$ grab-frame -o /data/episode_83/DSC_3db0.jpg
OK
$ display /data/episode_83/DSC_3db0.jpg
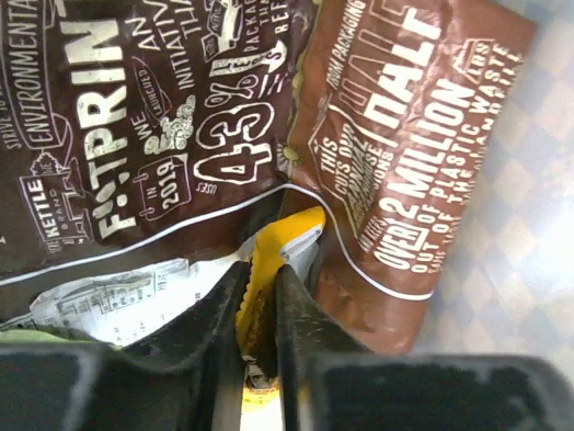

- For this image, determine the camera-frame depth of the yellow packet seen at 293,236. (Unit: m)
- About 0.135 meters
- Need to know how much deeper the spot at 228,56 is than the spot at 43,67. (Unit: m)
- About 0.025 meters
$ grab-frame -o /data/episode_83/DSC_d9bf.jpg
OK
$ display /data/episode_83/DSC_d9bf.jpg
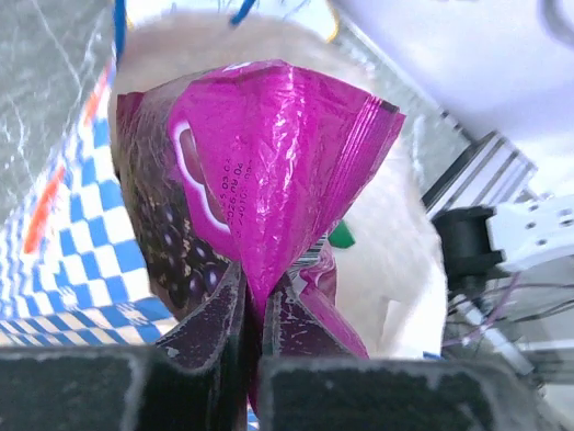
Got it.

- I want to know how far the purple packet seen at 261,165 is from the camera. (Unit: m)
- About 0.111 meters
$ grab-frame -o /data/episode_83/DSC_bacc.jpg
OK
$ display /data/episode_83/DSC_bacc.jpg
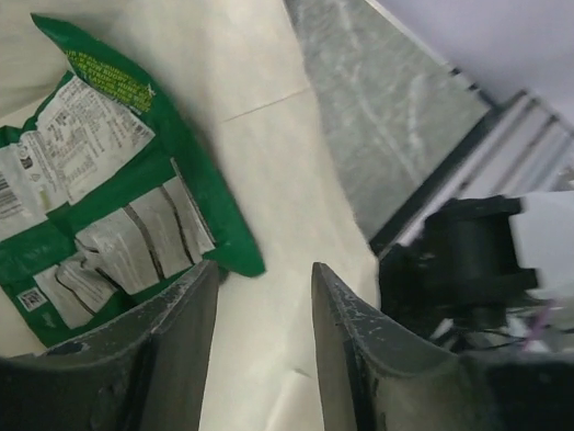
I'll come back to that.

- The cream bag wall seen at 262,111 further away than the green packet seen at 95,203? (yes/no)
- No
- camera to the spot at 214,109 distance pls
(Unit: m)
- About 0.222 meters
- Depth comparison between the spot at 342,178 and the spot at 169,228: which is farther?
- The spot at 342,178
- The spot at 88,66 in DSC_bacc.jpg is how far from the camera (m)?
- About 0.256 meters
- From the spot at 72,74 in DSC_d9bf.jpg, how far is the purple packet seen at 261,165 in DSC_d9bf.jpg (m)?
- About 0.518 meters
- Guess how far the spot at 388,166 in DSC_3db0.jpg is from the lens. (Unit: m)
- About 0.116 meters
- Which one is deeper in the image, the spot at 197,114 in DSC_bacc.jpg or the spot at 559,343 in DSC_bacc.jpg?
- The spot at 559,343 in DSC_bacc.jpg
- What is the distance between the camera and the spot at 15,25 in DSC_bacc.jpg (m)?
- About 0.233 meters
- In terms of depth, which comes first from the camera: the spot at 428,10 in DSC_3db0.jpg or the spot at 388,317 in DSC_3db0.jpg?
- The spot at 428,10 in DSC_3db0.jpg
